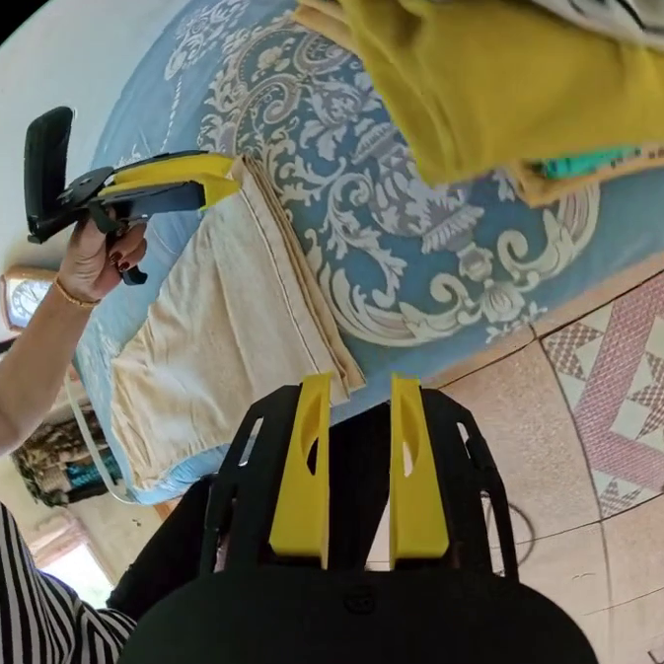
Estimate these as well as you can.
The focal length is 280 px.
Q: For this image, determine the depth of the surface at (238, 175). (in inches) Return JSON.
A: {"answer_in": 10.3}
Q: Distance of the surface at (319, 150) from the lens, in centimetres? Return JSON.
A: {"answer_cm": 22.4}
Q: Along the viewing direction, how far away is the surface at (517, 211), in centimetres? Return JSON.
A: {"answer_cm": 14.8}
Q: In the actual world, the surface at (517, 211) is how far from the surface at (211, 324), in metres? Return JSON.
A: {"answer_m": 0.321}
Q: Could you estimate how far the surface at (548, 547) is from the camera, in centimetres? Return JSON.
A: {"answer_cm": 60.3}
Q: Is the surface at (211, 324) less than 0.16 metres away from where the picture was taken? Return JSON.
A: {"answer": false}
